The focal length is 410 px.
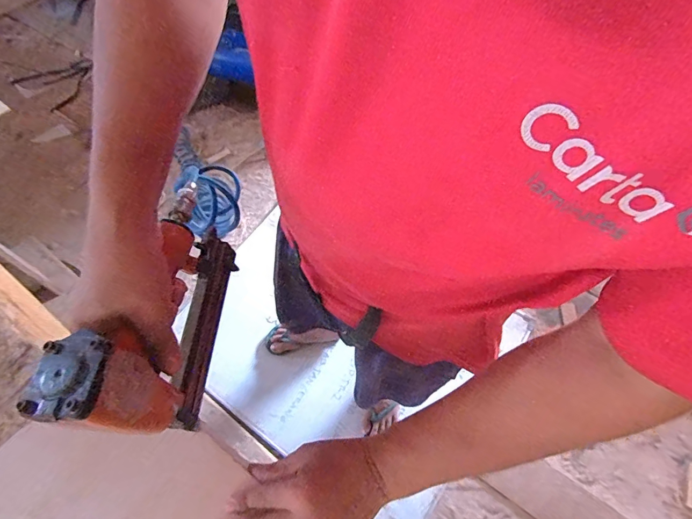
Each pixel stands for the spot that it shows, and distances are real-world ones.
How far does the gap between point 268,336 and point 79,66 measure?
5.582 feet

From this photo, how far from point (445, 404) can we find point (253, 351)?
1008 mm

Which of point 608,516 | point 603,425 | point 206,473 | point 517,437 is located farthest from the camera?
point 608,516

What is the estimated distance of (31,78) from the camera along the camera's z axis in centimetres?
184.6

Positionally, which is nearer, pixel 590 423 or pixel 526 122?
pixel 526 122

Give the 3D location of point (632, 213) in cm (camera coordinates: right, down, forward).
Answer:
(12.3, -2.0, 17.9)

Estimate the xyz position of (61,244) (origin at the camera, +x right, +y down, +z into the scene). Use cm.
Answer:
(-105.2, -5.4, 148.3)

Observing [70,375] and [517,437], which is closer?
[70,375]

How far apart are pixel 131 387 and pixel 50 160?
65.75 inches

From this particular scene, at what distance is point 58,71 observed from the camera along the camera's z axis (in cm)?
191.4

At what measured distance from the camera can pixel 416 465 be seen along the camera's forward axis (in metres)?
0.350

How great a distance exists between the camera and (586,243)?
20.2 centimetres

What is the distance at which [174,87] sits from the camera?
0.338 m

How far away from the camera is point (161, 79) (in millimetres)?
329

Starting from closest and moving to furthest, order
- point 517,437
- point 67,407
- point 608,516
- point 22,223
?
1. point 67,407
2. point 517,437
3. point 608,516
4. point 22,223

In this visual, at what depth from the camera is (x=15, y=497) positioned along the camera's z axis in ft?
1.250

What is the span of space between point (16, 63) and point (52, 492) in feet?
7.398

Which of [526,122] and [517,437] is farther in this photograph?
[517,437]

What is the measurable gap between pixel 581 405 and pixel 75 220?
1770 millimetres

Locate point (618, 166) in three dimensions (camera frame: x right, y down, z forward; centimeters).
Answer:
(10.6, -3.6, 16.2)

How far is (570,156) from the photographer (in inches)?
6.70

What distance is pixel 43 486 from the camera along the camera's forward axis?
385 mm

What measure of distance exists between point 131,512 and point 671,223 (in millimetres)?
478
